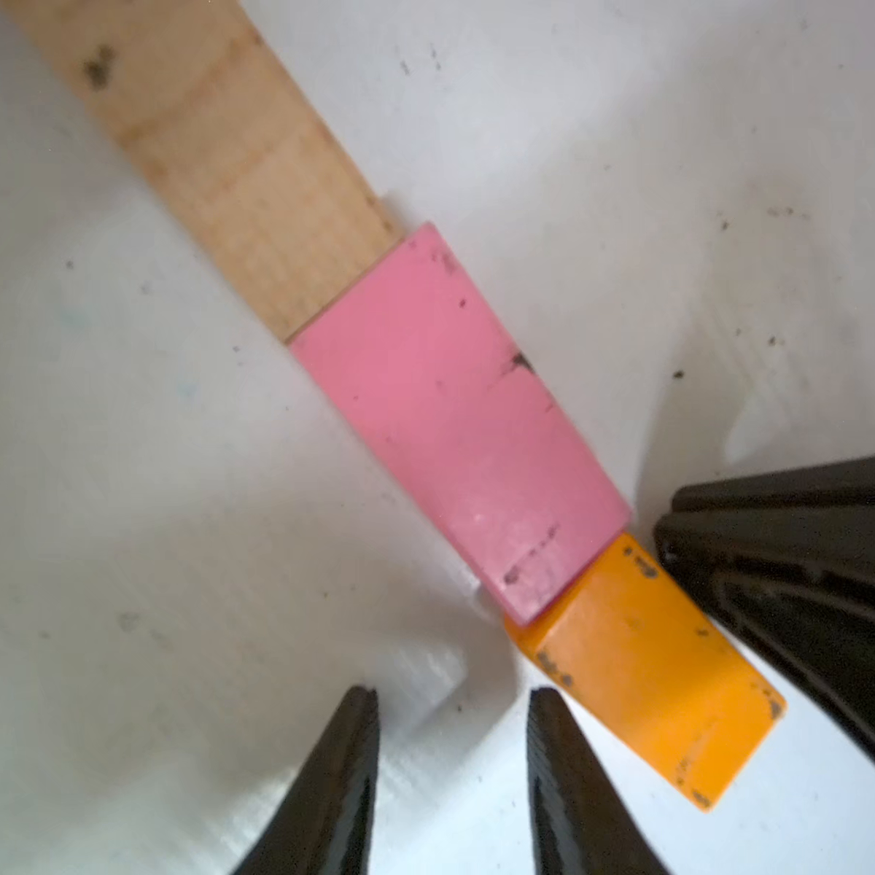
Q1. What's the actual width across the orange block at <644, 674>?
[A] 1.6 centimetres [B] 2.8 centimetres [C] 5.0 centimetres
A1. [B] 2.8 centimetres

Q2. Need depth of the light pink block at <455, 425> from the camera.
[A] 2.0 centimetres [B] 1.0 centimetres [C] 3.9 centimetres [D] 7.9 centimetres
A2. [D] 7.9 centimetres

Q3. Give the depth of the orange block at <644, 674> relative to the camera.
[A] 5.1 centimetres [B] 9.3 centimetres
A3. [B] 9.3 centimetres

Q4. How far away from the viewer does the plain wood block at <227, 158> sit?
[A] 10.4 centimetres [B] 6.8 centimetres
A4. [B] 6.8 centimetres

